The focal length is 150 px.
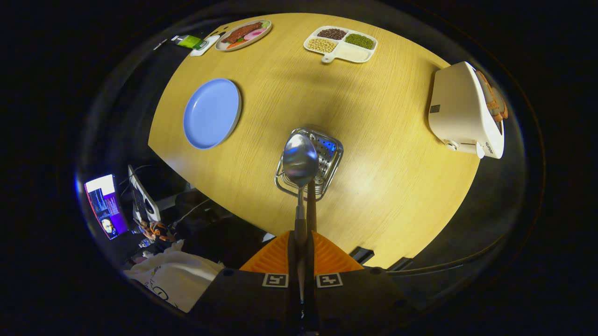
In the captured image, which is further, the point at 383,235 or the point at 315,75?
the point at 383,235

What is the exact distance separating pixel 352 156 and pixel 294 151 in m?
0.164

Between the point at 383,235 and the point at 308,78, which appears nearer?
the point at 308,78

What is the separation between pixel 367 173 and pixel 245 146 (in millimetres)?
266

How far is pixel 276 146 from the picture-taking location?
1.005ft

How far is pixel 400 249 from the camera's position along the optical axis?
291 millimetres

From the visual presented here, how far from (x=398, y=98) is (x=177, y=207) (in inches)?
48.31

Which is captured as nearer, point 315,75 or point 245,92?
point 315,75

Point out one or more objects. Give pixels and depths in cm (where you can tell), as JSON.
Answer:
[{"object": "metal spoon", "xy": [300, 160], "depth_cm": 15.0}, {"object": "blue plate", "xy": [212, 113], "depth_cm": 31.8}, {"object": "lit screen", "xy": [105, 205]}, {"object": "wire cutlery holder", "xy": [327, 156]}, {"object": "brown handle", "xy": [311, 203]}, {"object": "wooden table", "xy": [383, 140], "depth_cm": 25.8}]

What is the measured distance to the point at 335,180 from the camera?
0.294 metres

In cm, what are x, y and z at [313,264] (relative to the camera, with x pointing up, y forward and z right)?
(-6.6, 8.1, 0.7)

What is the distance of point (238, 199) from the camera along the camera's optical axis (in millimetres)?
351

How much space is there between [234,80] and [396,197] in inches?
19.60

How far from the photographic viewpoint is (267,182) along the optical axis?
12.83 inches

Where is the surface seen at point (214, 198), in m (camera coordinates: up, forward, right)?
(-0.078, 0.372, -0.245)

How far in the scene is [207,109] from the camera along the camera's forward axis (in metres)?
0.317

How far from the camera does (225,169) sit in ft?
1.127

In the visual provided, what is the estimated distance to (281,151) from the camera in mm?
306
